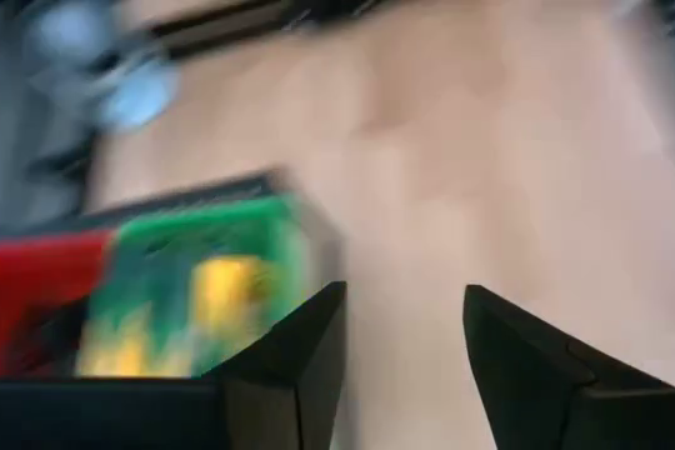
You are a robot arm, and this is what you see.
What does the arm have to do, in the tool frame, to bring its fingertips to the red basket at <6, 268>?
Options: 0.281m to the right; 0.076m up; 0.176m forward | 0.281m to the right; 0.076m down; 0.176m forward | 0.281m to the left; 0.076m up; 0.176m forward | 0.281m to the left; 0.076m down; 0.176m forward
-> 0.281m to the left; 0.076m down; 0.176m forward
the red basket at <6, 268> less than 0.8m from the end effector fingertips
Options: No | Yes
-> Yes
